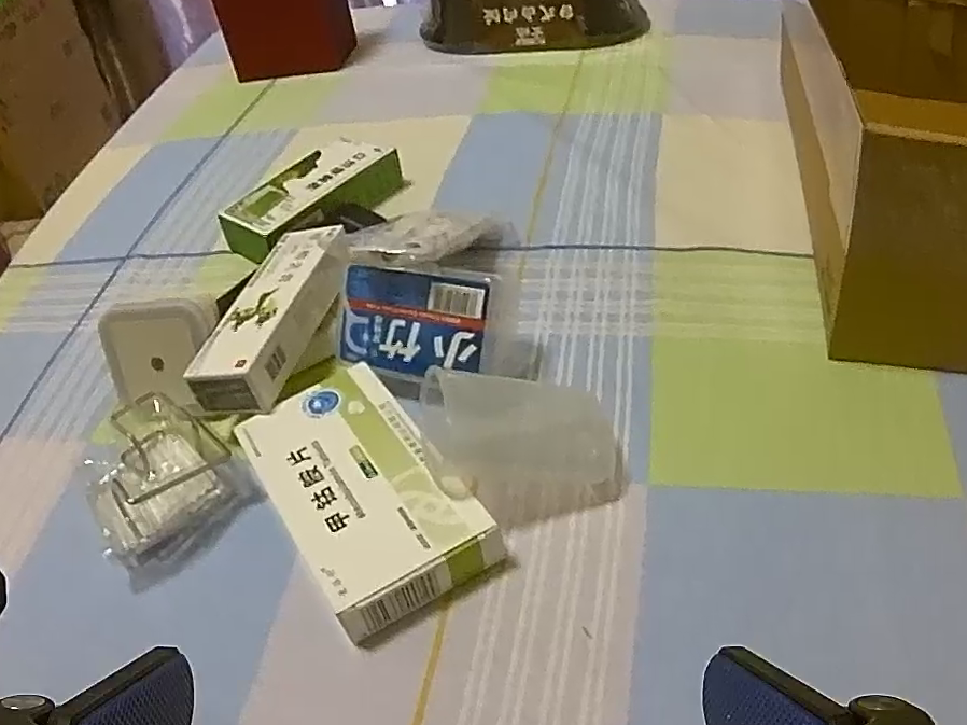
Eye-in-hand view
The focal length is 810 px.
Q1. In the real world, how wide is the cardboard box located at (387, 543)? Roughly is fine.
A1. around 62 mm

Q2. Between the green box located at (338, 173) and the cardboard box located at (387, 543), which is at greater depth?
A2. the green box

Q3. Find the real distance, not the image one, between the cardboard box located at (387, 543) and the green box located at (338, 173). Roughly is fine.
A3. around 287 mm

